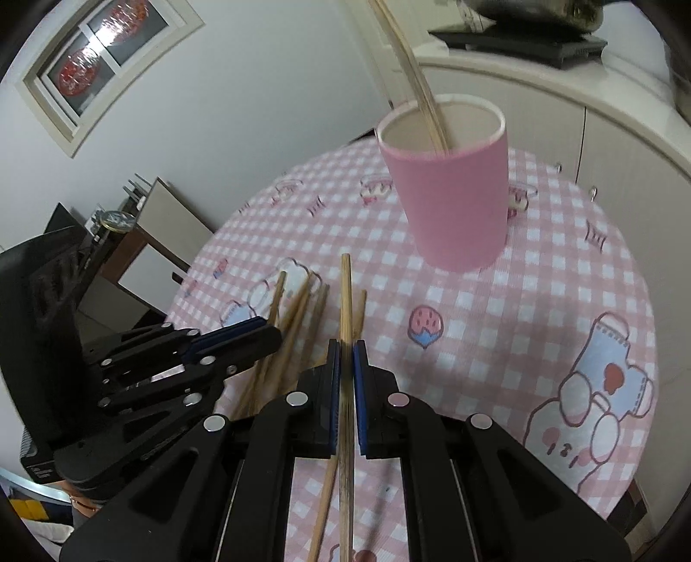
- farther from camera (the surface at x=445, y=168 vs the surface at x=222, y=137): the surface at x=222, y=137
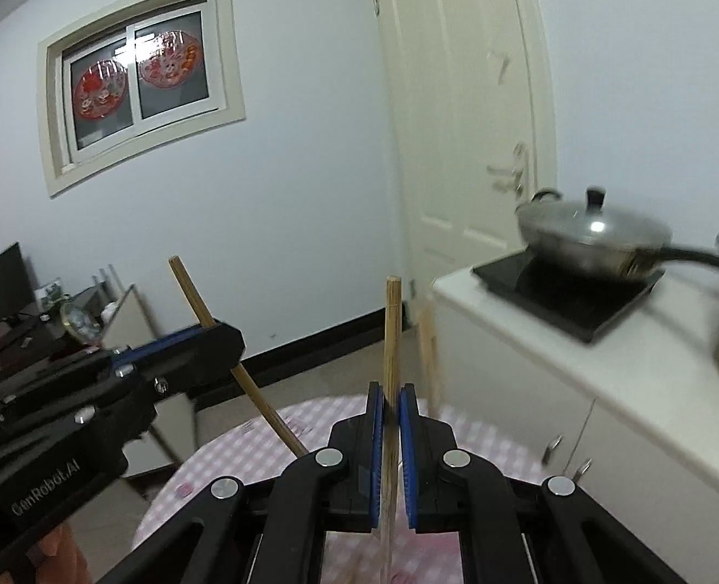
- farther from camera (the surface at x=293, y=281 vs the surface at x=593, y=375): the surface at x=293, y=281
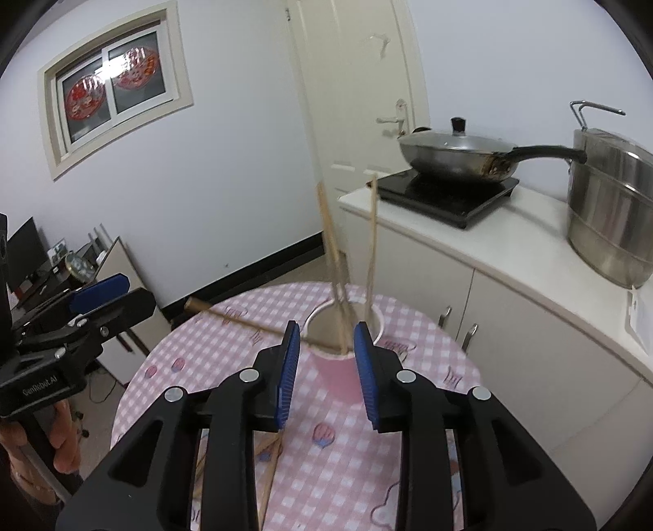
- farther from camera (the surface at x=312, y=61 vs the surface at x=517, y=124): the surface at x=312, y=61
